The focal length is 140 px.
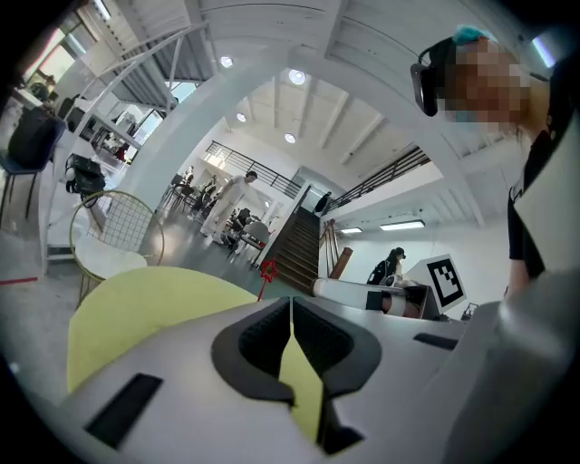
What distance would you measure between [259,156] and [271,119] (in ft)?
6.894

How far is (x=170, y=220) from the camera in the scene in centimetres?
218.4

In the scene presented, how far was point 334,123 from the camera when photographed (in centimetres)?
487.7

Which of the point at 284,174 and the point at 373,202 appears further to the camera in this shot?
the point at 284,174

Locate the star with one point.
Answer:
(267, 269)

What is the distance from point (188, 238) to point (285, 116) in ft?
22.134

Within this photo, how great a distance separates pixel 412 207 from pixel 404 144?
3.796 m

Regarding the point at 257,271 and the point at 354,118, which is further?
the point at 354,118

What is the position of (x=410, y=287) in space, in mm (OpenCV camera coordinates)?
(136, 64, 118)

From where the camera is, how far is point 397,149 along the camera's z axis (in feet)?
13.788

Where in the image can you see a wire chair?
[118, 236]

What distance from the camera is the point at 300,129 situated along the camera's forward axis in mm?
5983

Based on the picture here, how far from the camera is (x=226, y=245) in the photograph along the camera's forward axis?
276.4cm

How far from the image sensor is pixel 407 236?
104.88 inches

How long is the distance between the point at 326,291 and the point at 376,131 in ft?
21.459

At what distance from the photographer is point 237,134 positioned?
6222 mm

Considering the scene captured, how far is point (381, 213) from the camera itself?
306.7cm

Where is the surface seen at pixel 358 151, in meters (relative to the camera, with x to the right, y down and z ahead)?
(3.205, -3.738, 5.534)

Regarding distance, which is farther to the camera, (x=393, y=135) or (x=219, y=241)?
(x=393, y=135)
